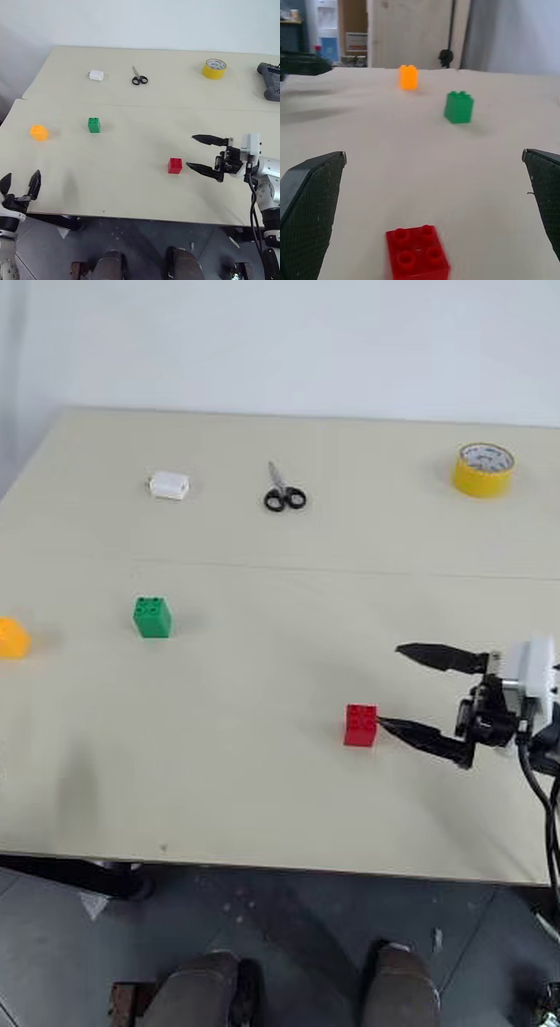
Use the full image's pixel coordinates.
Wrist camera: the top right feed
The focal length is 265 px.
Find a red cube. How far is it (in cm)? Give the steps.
Position in the image: (418, 263)
Endpoints: (391, 266), (447, 261)
Span in pixels = sqrt((447 - 391)**2 + (266 - 261)**2) = 56 px
Real span ~ 3.0 cm
Depth = focal length * real span / span in pixels = 265 * 3.0 / 56 = 14.2 cm
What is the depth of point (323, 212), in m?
0.08
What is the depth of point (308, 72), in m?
0.41
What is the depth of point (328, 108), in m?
0.41
